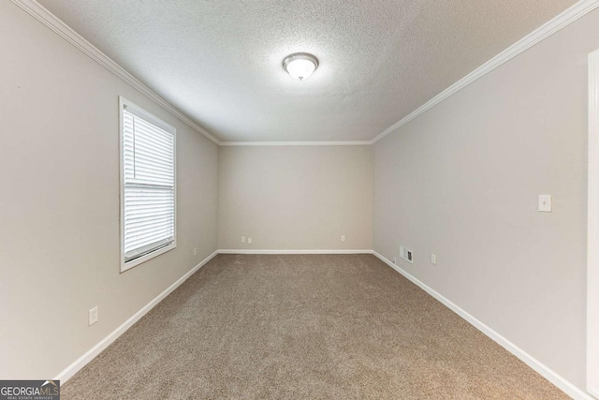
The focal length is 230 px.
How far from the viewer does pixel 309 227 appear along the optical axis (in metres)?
5.00

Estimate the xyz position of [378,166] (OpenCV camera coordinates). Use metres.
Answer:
(1.63, -0.69, 4.67)

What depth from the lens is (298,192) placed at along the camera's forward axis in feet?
16.4

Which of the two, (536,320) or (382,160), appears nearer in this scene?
(536,320)

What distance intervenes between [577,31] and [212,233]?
510cm

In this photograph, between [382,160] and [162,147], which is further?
[382,160]

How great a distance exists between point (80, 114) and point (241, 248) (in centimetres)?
371

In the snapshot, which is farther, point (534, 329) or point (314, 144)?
point (314, 144)

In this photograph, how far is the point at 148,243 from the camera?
2578 mm

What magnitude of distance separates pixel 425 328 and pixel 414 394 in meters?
0.88

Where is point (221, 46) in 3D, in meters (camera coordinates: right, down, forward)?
(-0.61, -1.20, 1.78)

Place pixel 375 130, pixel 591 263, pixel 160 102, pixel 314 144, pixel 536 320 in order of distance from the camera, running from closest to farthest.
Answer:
pixel 591 263, pixel 536 320, pixel 160 102, pixel 375 130, pixel 314 144

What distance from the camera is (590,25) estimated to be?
55.2 inches

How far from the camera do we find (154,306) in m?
2.61

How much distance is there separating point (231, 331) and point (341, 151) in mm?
3990

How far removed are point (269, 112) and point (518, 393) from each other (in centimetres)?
359

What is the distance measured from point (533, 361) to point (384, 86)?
105 inches

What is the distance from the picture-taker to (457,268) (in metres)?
2.48

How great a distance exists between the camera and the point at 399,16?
4.89 ft

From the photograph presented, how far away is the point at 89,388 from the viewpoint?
59.0 inches

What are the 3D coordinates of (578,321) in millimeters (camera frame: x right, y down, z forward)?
(1774, 772, 1439)

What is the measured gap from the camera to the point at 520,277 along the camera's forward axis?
1.80 meters

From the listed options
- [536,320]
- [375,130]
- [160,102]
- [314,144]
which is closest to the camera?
[536,320]
